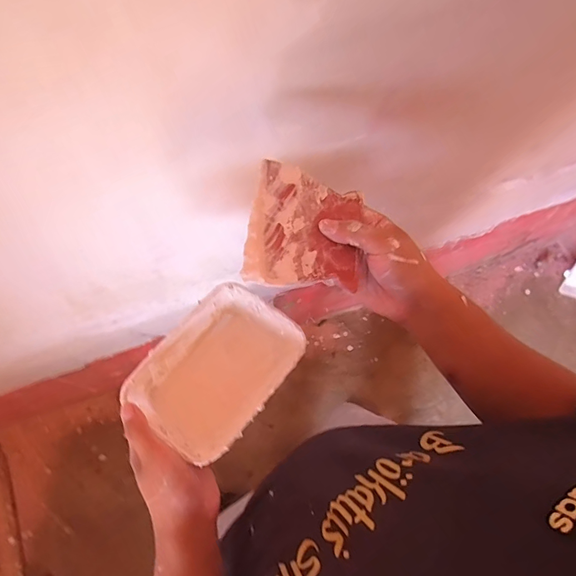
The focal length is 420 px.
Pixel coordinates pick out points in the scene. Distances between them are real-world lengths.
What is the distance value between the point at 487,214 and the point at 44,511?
168.5 centimetres

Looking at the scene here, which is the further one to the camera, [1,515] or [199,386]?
[1,515]

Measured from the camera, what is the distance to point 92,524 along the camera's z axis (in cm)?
138.2

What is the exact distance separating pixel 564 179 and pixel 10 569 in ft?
6.409

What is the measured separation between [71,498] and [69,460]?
0.394ft

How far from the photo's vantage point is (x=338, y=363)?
1569 mm

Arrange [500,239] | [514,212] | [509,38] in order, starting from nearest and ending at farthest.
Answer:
[509,38], [514,212], [500,239]

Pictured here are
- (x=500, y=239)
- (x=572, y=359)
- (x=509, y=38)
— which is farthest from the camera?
(x=572, y=359)

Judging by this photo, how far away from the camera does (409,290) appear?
1.246ft

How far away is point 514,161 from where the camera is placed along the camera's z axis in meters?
1.032

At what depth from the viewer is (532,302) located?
67.33 inches

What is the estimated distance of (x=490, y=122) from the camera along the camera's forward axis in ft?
3.335

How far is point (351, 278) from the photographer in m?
0.383

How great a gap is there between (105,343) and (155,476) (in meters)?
0.719

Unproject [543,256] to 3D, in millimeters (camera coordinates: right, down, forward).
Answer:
(1116, -137, 1815)

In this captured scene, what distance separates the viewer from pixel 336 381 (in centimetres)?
156.0

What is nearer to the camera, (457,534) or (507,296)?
(457,534)

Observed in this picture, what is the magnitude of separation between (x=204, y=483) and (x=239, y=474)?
3.526 ft

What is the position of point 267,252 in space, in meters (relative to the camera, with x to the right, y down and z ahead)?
(-0.019, -0.032, 0.370)

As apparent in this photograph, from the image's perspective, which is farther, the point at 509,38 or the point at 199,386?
the point at 509,38

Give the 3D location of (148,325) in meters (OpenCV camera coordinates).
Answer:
(-0.330, 0.089, 0.983)

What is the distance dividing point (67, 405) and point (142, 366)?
124.2cm

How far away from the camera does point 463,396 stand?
42.1 cm
